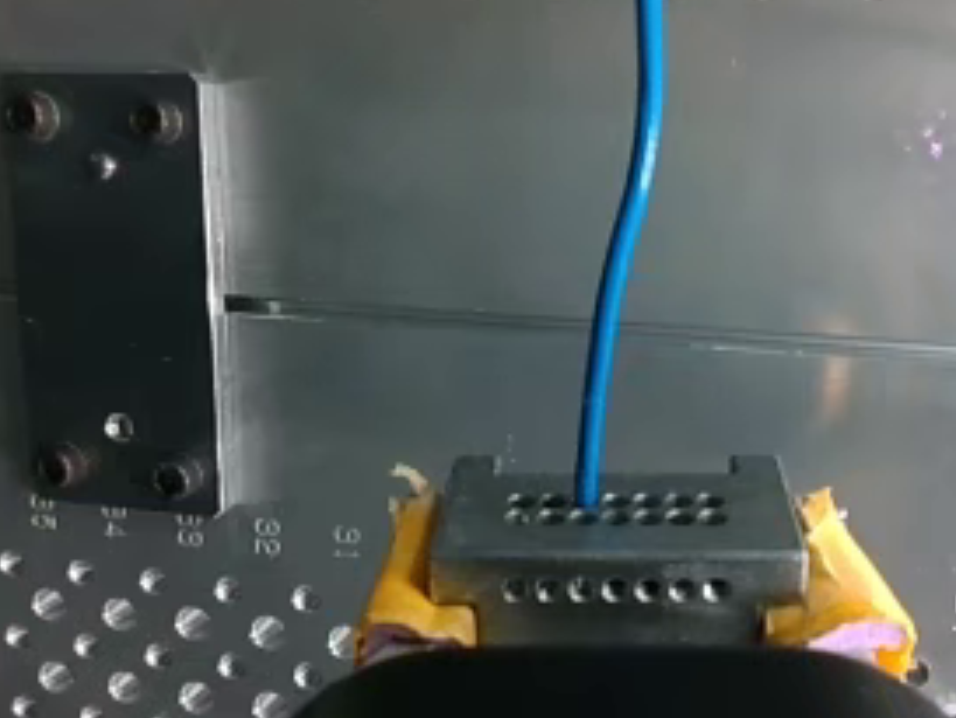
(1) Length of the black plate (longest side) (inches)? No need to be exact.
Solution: 4
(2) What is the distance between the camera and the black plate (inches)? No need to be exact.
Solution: 9
